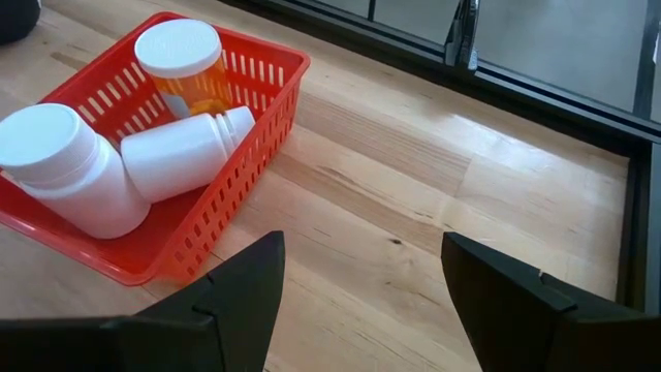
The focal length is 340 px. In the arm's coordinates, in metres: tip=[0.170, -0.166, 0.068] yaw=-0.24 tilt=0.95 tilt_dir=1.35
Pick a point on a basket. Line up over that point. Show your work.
Basket: at (108, 92)
Spot straight below the gripper: (359, 307)
Gap right in the picture ≈ -0.147 m
Gap up in the picture ≈ 0.107 m
Picture right, in the arm's axes = (cos(yaw), sin(yaw)) = (cos(-0.24), sin(-0.24)) = (0.971, -0.238)
Picture up, in the arm's axes = (-sin(yaw), cos(yaw)) = (0.238, 0.971)
Move = gap right × picture right + gap up × picture up = -0.147 × (0.971, -0.238) + 0.107 × (0.238, 0.971) = (-0.117, 0.139) m
New position = tip + move = (0.170, -0.166) + (-0.117, 0.139) = (0.053, -0.027) m
Distance to move = √((-0.117)² + 0.139²) = 0.182 m
Lined up to begin with (within 0.02 m)? 0.182 ≥ 0.02, so no
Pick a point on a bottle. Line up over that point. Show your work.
Bottle: at (60, 160)
Spot straight below the gripper: (359, 307)
Gap right in the picture ≈ -0.128 m
Gap up in the picture ≈ 0.040 m
Picture right, in the arm's axes = (cos(yaw), sin(yaw)) = (cos(-0.24), sin(-0.24)) = (0.971, -0.238)
Picture up, in the arm's axes = (-sin(yaw), cos(yaw)) = (0.238, 0.971)
Move = gap right × picture right + gap up × picture up = -0.128 × (0.971, -0.238) + 0.040 × (0.238, 0.971) = (-0.115, 0.069) m
New position = tip + move = (0.170, -0.166) + (-0.115, 0.069) = (0.055, -0.097) m
Distance to move = √((-0.115)² + 0.069²) = 0.134 m
Lined up to begin with (within 0.02 m)? 0.134 ≥ 0.02, so no
